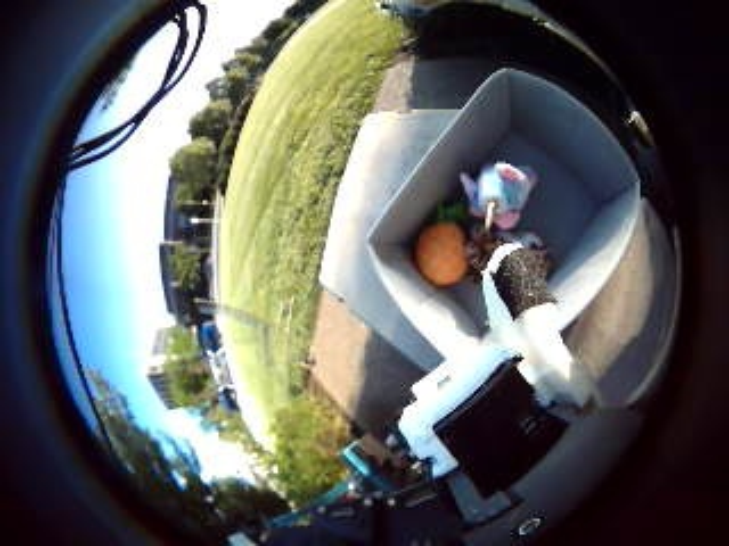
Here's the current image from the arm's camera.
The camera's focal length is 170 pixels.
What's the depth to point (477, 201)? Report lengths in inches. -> I'd say 7.5 inches.
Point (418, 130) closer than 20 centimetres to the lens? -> No
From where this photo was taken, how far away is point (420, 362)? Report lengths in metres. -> Depth: 0.380 metres.
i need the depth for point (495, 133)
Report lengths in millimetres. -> It's 186 millimetres away.
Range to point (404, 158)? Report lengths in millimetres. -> 366 millimetres, roughly.
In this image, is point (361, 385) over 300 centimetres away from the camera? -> No
